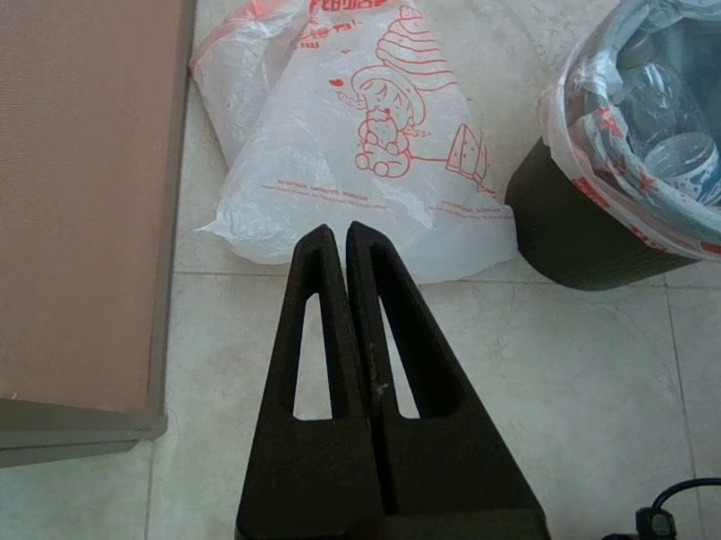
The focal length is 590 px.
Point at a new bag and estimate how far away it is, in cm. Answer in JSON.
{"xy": [348, 138], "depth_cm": 61.8}
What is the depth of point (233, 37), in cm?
69.1
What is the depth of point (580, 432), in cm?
66.8
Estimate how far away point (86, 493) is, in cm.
63.1
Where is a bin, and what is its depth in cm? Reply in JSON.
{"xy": [569, 234], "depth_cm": 60.5}
